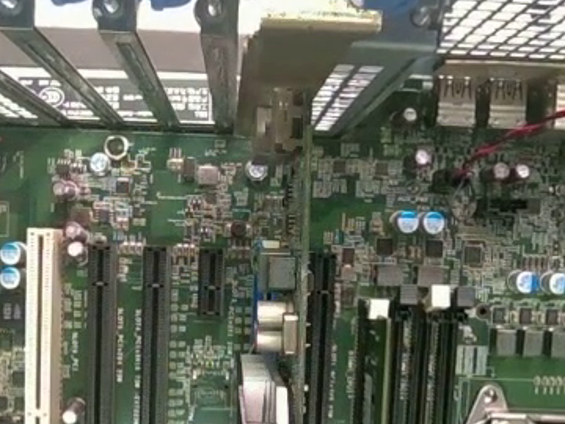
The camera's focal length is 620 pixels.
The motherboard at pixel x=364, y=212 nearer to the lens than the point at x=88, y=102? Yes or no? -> No
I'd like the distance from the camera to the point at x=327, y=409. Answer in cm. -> 22.8 cm
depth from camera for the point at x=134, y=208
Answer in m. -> 0.230 m
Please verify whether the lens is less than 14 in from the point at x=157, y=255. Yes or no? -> Yes
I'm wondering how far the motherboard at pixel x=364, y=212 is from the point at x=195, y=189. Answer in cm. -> 6.4 cm
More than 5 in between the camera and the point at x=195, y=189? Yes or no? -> Yes
